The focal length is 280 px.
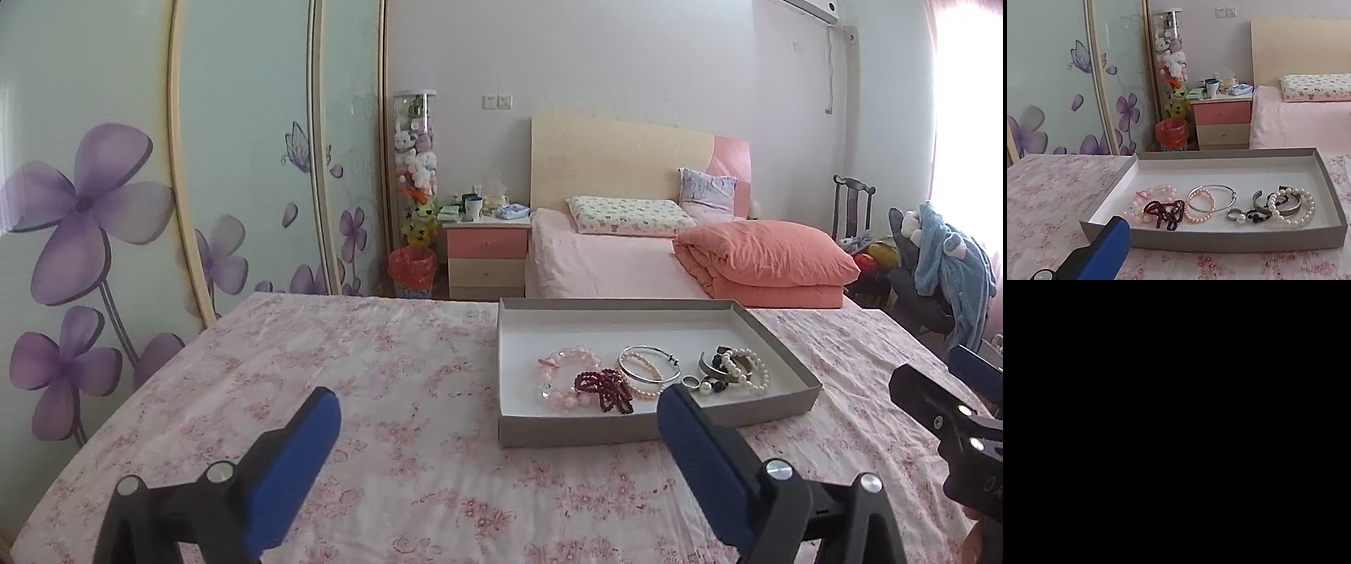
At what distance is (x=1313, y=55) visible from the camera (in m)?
1.925

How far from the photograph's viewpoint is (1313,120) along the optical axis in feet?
4.535

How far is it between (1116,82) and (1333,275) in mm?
1814

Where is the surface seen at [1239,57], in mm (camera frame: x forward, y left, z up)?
(2188, -482, 683)

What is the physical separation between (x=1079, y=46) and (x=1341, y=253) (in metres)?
1.592

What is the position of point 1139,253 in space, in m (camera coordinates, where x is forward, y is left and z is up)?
(0.314, 0.053, -0.135)

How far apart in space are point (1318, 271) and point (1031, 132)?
1.247 meters

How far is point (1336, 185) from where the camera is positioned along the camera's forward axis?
36.4 cm

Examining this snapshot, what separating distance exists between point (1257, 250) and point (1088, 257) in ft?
0.777

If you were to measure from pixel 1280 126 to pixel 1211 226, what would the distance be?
1.169m

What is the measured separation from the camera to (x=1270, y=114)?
1566mm

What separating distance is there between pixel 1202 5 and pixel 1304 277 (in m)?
2.263

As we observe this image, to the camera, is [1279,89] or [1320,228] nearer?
[1320,228]

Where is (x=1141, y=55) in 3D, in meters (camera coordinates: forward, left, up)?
(2.209, 0.330, 0.688)

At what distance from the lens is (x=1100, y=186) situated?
1.596 ft

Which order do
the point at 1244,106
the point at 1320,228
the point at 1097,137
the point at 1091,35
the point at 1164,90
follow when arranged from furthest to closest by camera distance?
the point at 1164,90 → the point at 1244,106 → the point at 1097,137 → the point at 1091,35 → the point at 1320,228

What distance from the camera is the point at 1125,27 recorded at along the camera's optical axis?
1938 millimetres

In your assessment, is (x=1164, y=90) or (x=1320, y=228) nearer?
(x=1320, y=228)

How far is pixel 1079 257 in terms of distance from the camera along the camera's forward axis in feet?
0.280

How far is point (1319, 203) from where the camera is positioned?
33.1 centimetres

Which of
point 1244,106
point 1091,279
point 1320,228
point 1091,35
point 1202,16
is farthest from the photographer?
point 1202,16

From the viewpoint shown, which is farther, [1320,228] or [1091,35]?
[1091,35]

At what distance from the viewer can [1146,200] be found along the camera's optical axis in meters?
0.416
